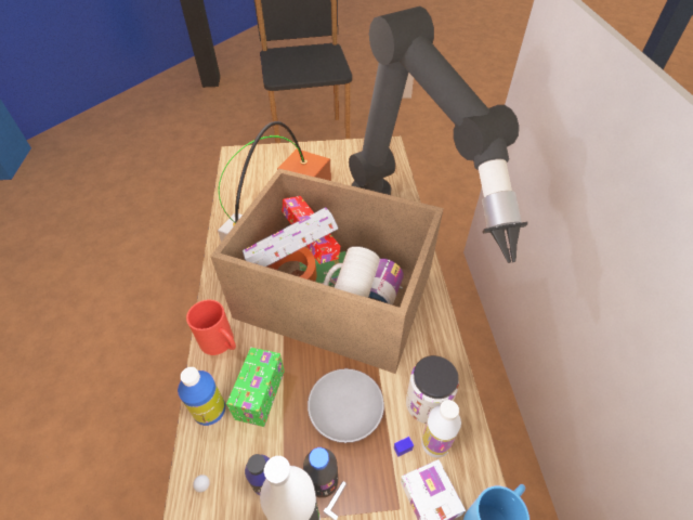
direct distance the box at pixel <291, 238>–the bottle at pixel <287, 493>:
48.8 cm
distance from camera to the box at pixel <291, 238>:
92.5 cm
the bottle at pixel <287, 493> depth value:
58.1 cm
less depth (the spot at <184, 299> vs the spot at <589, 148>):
the spot at <589, 148>
